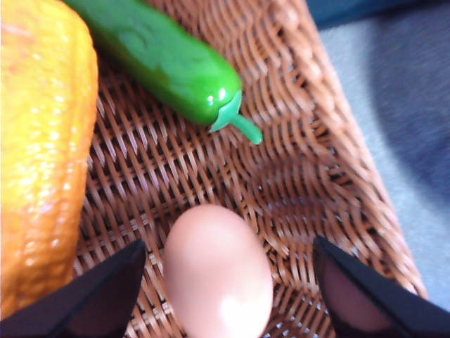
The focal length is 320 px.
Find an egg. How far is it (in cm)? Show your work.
Location: (218, 277)
Edge pixels: (164, 271), (270, 271)
Size in the image = 270 - 164 = 106 px
Actual size ≈ 4.4 cm
Distance from the camera = focal length · actual size / size in the image = 320 · 4.4 / 106 = 13.3 cm
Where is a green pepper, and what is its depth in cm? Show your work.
Location: (180, 68)
Edge pixels: (149, 89), (189, 34)
Size in the image = √((189 - 149)² + (89 - 34)²) = 68 px
Actual size ≈ 2.9 cm
Distance from the camera = focal length · actual size / size in the image = 320 · 2.9 / 68 = 13.6 cm
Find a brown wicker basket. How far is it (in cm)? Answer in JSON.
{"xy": [306, 183], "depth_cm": 14.1}
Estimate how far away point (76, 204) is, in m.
0.119
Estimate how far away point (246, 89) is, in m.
0.148
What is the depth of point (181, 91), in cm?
13.2
